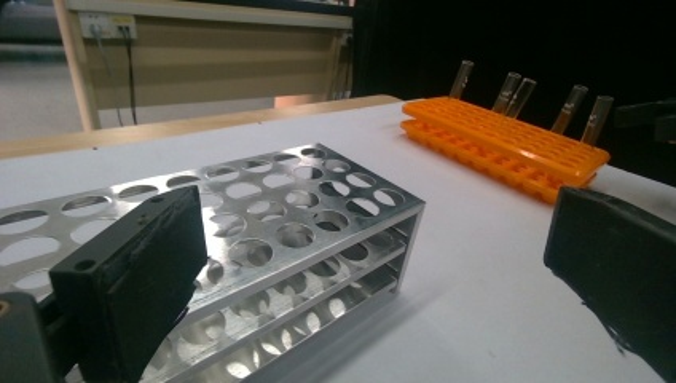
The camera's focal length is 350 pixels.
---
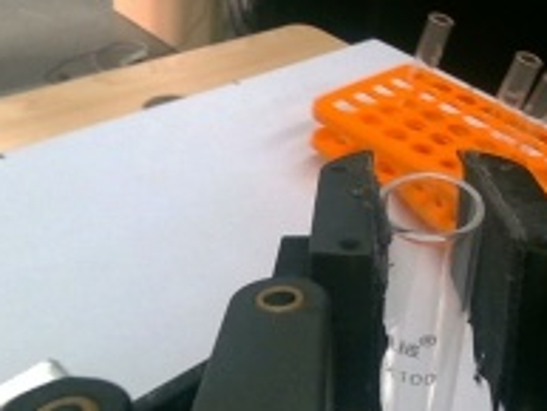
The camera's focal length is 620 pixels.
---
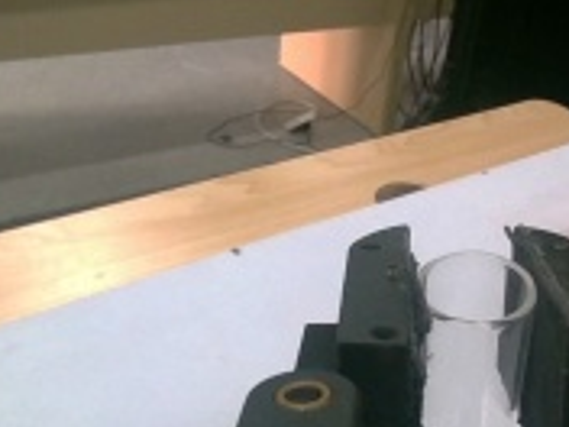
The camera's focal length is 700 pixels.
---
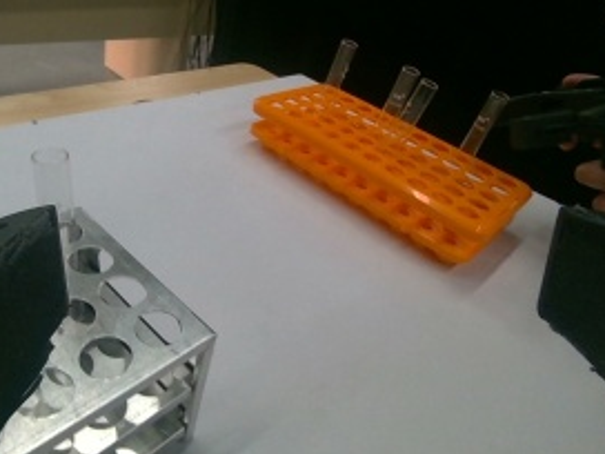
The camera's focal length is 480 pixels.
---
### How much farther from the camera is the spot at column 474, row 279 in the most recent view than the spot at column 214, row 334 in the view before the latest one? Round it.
6 centimetres

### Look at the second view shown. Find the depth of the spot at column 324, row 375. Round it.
6 centimetres

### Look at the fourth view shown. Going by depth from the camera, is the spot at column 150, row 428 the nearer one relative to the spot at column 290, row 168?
Yes

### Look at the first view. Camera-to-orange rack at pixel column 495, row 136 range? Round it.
43 centimetres

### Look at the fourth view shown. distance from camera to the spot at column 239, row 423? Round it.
24 centimetres

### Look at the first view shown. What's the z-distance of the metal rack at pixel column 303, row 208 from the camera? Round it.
18 centimetres

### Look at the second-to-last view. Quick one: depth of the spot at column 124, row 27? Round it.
156 centimetres

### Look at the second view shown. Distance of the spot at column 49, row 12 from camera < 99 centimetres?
No

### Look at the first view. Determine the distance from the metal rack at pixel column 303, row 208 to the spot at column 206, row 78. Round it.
158 centimetres

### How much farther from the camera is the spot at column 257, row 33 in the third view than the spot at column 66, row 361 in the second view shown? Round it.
141 centimetres

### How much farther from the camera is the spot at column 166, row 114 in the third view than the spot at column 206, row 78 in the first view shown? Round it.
46 centimetres

